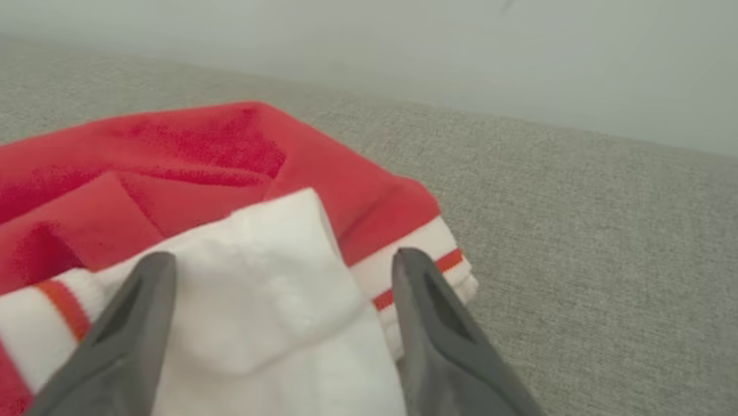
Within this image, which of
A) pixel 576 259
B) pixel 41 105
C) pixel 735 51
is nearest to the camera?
pixel 576 259

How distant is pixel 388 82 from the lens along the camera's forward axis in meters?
0.440

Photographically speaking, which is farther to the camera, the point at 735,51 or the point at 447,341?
the point at 735,51

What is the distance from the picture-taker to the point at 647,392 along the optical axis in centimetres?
14.3

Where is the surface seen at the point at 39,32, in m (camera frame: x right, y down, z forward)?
(-0.327, -0.176, 0.530)

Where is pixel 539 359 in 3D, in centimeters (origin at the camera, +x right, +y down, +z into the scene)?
(4.5, 4.1, 15.1)

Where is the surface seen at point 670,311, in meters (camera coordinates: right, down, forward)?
(0.085, 0.029, 0.164)

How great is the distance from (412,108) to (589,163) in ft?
0.273

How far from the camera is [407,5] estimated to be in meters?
0.402

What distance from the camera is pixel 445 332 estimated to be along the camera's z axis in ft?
0.293

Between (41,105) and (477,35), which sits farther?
(477,35)

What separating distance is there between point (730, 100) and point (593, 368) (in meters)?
0.298

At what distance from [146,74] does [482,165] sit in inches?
7.86

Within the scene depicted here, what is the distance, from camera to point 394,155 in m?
0.231

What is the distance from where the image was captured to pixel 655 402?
0.141 m

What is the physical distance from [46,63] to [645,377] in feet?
1.139

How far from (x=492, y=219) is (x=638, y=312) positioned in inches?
2.13

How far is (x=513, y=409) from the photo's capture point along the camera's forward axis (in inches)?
2.97

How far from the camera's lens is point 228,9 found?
44.9 centimetres

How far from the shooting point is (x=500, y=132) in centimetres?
24.6

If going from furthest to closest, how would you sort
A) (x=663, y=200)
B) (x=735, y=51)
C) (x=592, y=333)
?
1. (x=735, y=51)
2. (x=663, y=200)
3. (x=592, y=333)

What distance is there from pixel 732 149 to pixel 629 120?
0.217 feet

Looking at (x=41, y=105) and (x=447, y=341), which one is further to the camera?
(x=41, y=105)
